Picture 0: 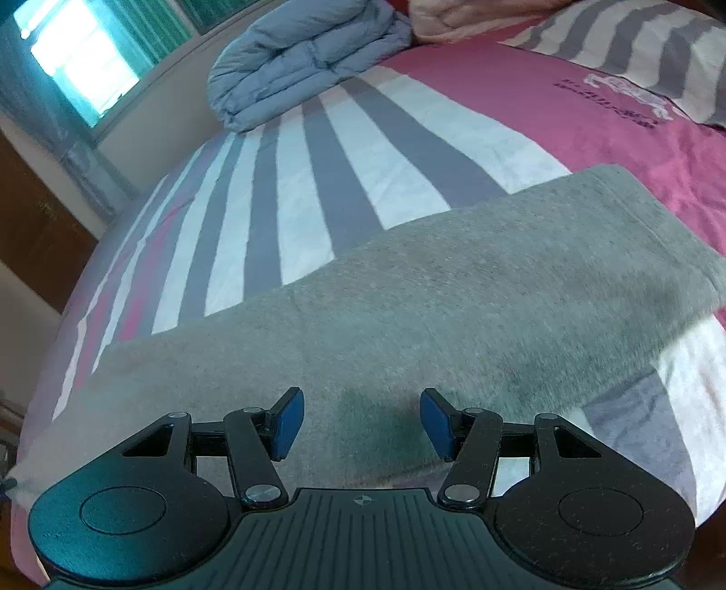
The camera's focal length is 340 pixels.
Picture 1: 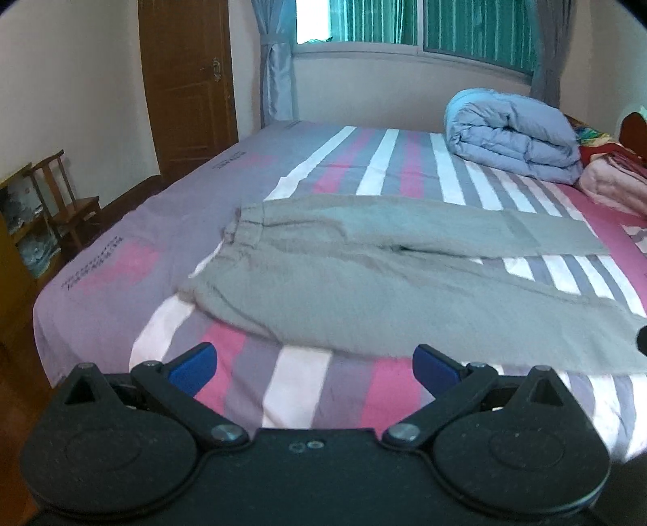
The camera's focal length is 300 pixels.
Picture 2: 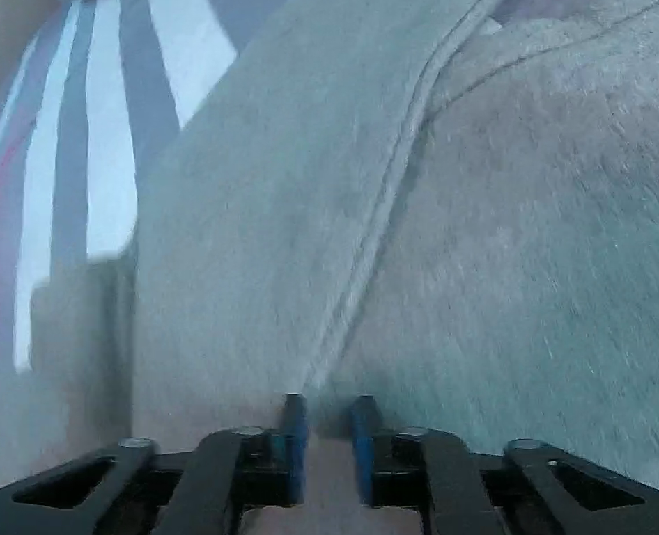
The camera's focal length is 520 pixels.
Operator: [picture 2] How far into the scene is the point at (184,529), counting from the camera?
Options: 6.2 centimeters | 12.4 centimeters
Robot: 6.2 centimeters
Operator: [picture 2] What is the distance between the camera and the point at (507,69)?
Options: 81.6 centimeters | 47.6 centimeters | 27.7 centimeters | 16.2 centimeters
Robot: 16.2 centimeters
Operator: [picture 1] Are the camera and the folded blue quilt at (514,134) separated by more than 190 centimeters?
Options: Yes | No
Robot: No
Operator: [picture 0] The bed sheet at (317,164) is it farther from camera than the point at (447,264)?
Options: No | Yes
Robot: Yes
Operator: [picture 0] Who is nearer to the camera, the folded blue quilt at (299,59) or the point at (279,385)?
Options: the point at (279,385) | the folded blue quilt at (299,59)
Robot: the point at (279,385)
